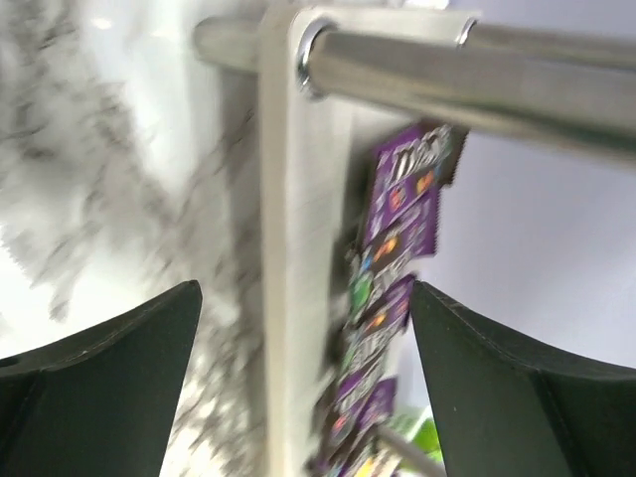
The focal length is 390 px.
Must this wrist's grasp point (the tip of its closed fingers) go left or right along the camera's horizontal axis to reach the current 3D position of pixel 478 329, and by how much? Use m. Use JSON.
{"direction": "right", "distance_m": 0.046}

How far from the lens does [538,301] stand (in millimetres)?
449

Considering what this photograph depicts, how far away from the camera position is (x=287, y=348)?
0.229 meters

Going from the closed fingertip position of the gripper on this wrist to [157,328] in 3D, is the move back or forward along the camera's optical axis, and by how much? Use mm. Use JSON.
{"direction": "back", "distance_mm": 37}

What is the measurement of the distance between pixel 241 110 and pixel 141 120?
0.059 metres

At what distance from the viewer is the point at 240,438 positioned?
364mm

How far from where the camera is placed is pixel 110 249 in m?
0.188

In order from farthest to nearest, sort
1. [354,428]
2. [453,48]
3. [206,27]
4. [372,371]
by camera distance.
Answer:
[354,428], [372,371], [206,27], [453,48]

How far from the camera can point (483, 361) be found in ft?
0.279

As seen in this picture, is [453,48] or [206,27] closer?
[453,48]

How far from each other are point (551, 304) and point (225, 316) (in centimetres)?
37.1

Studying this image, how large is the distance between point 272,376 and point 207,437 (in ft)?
0.404

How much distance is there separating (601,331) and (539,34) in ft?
1.111

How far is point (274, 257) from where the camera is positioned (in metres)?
0.194

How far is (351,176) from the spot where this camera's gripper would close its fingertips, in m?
0.085

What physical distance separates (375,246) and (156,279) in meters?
0.128

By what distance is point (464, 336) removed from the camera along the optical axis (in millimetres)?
96

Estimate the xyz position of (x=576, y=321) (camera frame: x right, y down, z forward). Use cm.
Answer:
(28.7, 8.8, 43.1)

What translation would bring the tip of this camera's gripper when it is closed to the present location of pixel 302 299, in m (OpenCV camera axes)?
(-0.004, 0.013, 0.072)

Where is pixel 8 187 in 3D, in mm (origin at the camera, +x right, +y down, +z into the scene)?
(-118, -21, 145)

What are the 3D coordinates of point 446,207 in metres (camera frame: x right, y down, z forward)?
(0.150, -0.043, 0.463)

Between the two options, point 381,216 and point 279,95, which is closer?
point 279,95

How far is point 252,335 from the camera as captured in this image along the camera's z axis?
0.313 m

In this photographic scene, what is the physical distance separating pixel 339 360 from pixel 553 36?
0.799 feet

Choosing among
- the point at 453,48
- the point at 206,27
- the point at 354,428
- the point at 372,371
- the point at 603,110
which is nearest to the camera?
the point at 603,110

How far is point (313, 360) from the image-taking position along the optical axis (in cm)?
26.4

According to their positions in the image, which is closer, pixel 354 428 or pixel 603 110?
pixel 603 110
